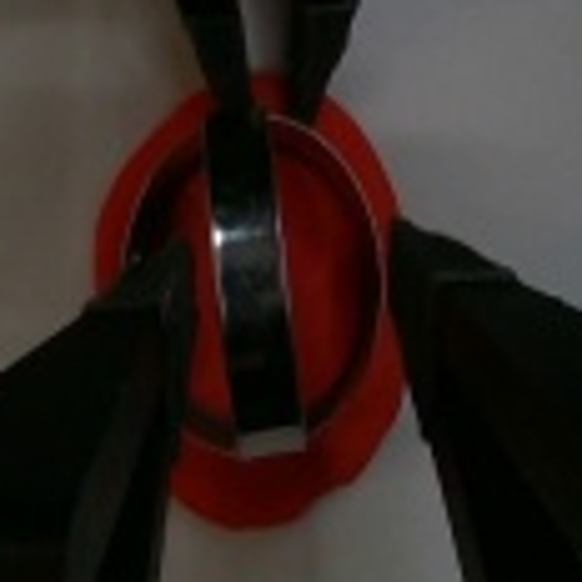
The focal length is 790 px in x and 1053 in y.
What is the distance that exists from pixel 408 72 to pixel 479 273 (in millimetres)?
101

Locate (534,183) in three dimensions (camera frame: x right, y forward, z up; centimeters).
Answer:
(6.5, 21.2, 2.2)

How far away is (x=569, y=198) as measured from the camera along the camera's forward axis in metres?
0.21

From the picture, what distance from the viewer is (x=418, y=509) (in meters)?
0.21

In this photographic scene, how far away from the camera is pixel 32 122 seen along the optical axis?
0.672 feet

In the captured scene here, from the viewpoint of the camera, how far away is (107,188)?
0.673 ft

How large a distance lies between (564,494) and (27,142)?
0.530ft

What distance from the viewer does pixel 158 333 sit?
11.0cm

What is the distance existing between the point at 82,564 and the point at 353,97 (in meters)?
0.15

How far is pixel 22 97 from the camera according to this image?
205mm

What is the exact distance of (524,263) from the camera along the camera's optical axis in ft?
0.69

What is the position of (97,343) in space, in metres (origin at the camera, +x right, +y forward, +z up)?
(-0.025, 0.102, -0.005)

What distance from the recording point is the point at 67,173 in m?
0.20

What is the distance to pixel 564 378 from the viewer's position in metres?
0.09

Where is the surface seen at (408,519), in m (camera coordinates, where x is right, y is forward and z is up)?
(0.029, 0.205, -0.043)
